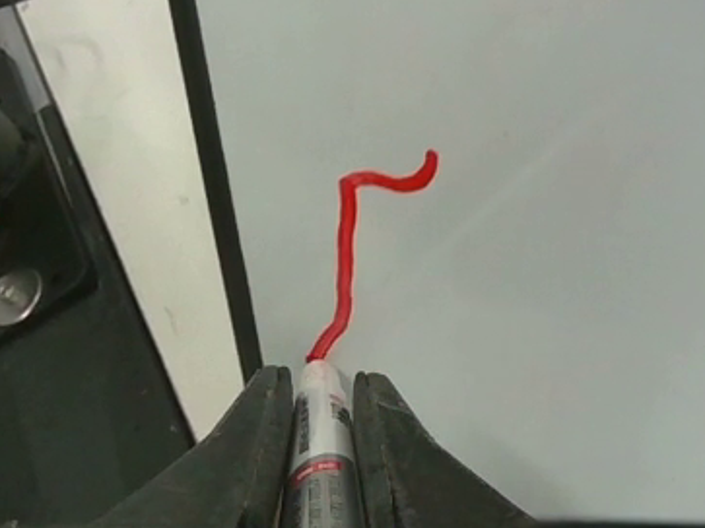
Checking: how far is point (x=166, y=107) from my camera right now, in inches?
16.4
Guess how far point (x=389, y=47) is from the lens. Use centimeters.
16.3
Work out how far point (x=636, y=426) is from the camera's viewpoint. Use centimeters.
17.5
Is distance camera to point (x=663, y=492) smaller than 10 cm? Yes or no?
No
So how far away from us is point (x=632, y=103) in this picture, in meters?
0.152
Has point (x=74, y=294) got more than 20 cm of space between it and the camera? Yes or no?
Yes
